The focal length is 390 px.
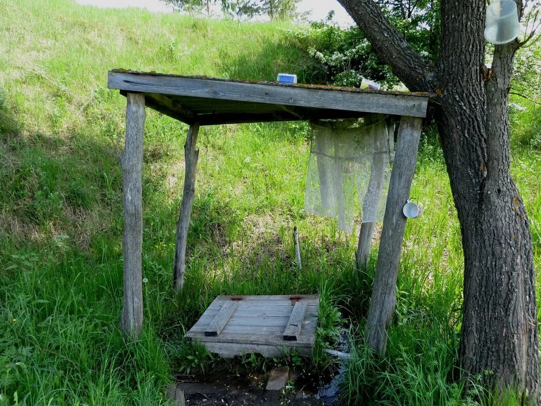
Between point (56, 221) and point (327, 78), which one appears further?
point (327, 78)

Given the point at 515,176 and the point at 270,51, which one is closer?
the point at 515,176

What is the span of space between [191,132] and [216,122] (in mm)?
324

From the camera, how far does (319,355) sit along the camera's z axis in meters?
3.61

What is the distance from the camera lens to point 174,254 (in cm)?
507

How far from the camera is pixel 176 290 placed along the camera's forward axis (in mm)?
4584

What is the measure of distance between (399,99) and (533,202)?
3.70 metres

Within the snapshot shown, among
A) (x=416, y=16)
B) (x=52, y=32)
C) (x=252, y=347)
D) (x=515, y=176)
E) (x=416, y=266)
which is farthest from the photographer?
(x=52, y=32)

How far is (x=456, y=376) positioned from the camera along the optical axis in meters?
2.82

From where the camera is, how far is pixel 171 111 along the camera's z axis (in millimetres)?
4035

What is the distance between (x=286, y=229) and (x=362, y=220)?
7.19ft

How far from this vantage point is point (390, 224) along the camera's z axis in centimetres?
303

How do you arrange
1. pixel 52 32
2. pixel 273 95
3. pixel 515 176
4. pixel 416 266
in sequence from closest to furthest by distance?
pixel 273 95, pixel 416 266, pixel 515 176, pixel 52 32

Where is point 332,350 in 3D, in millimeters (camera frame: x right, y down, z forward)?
(591, 1411, 3702)

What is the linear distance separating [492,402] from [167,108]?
144 inches

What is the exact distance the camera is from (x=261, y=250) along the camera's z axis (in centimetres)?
559

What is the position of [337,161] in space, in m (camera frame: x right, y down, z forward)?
(0.71, -0.44, 4.04)

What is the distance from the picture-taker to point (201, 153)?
7305 mm

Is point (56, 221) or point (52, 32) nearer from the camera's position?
point (56, 221)

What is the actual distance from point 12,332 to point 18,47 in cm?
752

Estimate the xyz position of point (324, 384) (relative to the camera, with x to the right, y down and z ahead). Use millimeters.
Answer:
(486, 1631, 3485)

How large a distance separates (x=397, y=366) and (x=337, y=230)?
9.89 ft

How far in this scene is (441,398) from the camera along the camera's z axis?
8.32ft
